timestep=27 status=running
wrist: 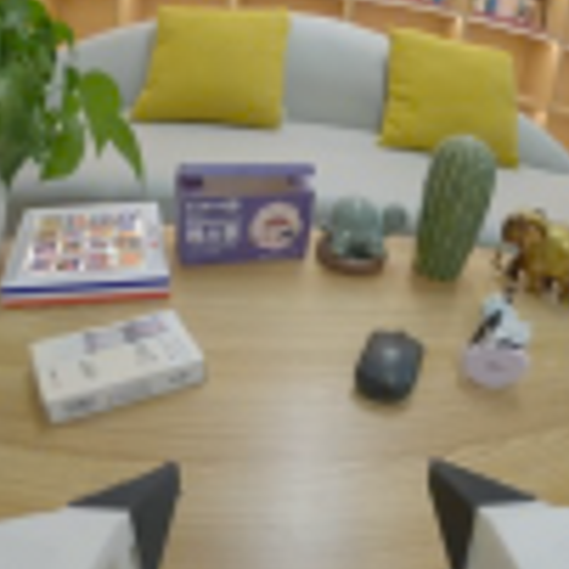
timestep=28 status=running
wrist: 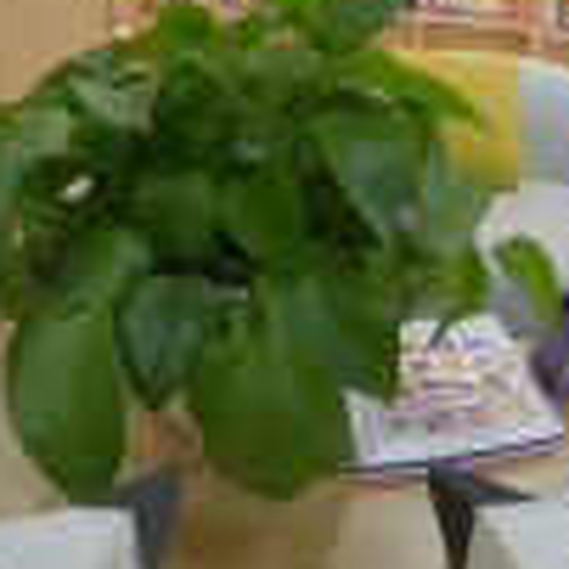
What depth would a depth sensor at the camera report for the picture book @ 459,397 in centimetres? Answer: I'd say 42.4 cm.
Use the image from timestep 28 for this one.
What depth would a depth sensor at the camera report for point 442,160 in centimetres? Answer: Looks like 23.3 cm.
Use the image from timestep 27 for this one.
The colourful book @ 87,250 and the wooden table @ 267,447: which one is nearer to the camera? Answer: The wooden table is in front.
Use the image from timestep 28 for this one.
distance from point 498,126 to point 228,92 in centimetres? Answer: They're about 103.4 cm apart.
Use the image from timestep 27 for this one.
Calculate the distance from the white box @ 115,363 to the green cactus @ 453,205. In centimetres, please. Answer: 40.2 cm
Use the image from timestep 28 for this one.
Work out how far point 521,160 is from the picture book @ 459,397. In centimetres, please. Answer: They're about 88.1 cm apart.
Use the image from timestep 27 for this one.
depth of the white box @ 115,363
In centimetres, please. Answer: About 39.2 cm from the camera.
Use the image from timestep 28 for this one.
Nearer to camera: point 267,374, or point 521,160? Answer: Point 267,374 is in front.
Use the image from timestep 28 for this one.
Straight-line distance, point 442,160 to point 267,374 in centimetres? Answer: Straight line: 13.5 cm.
